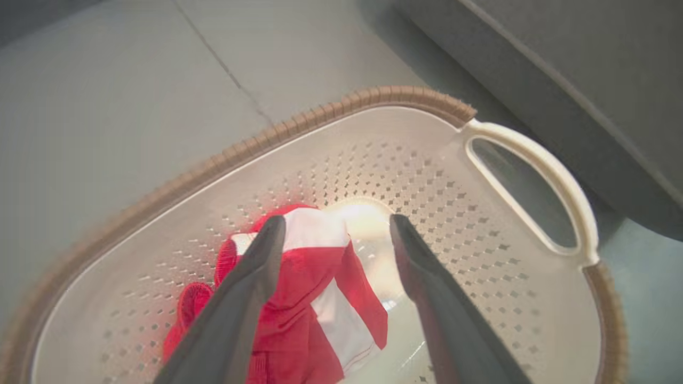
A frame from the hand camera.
Query: Between pixel (414,171) and the basket wall @ (453,213), how far is it (cm)? Return JSON.
Result: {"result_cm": 4.5}
Query: I wonder if the basket wall @ (453,213) is further away from the camera than pixel (290,31). Return JSON.
Result: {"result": false}
Query: Pixel (630,151) — depth (cm)? Return JSON.
Result: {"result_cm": 21.7}
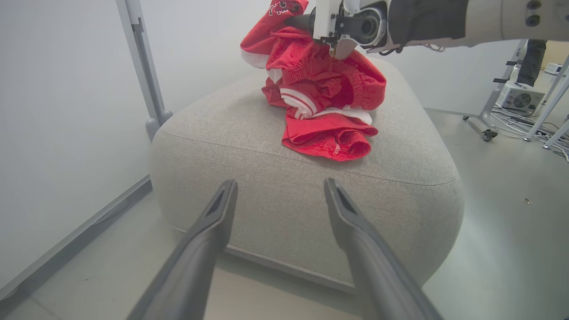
Query: Between the grey post @ (143,71) and the white partition panel @ (58,111), how far is it (cm)? Return JSON.
Result: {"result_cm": 25.0}
Query: I wonder if the white partition panel @ (58,111) is further away from the camera than the round grille @ (522,101). Return JSON.
Result: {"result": false}
Query: The castored frame leg @ (482,129) — depth (cm)? Return JSON.
Result: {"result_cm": 119.0}
